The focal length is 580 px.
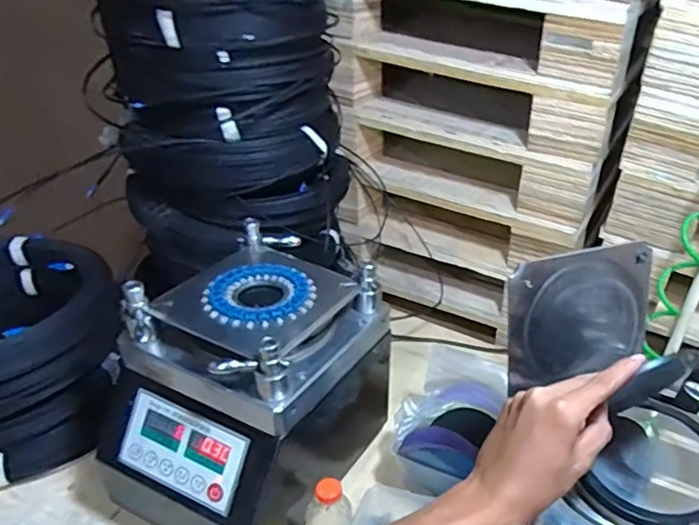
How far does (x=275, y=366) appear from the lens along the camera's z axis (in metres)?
0.596

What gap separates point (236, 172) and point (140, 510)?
473 mm

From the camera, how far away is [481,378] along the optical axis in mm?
760

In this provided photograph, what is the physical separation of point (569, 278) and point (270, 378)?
307 mm

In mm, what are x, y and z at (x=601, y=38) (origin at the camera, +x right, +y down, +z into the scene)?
(373, -332, 830)

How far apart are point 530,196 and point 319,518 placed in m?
0.633

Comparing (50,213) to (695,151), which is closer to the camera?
(695,151)

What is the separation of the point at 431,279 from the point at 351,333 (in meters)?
0.580

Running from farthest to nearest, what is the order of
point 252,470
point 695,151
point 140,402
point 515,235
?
point 515,235, point 695,151, point 140,402, point 252,470

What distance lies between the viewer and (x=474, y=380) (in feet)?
2.508

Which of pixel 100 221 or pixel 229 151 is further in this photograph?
pixel 100 221

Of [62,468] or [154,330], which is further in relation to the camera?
[62,468]

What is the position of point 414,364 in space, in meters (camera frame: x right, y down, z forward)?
(0.119, 0.182, 1.031)

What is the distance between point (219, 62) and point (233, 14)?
0.209 feet

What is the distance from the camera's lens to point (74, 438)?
0.843 m

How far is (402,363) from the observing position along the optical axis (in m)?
1.027

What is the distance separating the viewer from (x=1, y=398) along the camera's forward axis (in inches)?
30.21

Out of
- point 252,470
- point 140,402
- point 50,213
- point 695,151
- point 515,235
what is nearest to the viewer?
point 252,470

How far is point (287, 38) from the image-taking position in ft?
2.948

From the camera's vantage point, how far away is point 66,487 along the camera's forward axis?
82.6cm

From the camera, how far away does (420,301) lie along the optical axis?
127.4 centimetres

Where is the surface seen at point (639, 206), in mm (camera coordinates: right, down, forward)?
(467, -92, 874)

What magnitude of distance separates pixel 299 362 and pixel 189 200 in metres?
0.420
